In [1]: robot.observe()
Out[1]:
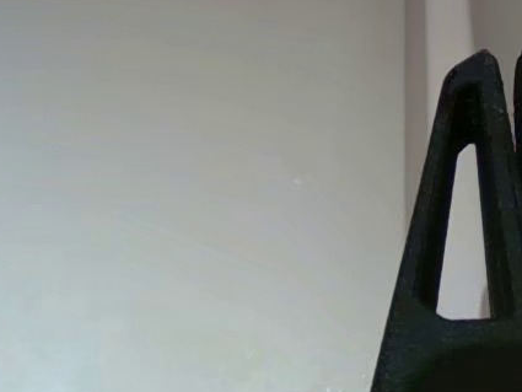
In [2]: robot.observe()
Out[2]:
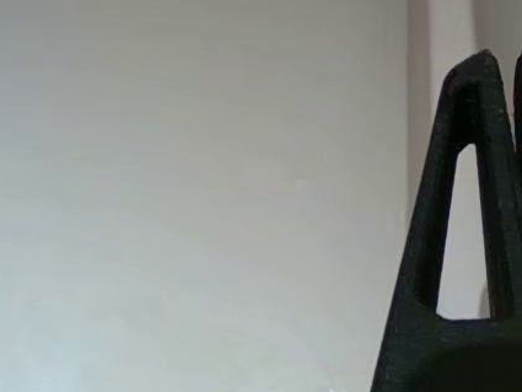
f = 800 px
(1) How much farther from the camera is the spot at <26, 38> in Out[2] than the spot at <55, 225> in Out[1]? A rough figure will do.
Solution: 0.06 metres
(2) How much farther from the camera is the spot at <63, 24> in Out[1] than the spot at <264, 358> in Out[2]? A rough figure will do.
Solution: 0.11 metres
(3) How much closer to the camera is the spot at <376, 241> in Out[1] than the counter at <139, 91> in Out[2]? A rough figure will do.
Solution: 0.06 metres
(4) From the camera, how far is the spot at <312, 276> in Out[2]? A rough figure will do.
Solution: 0.29 metres
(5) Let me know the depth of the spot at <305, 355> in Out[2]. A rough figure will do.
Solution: 0.27 metres
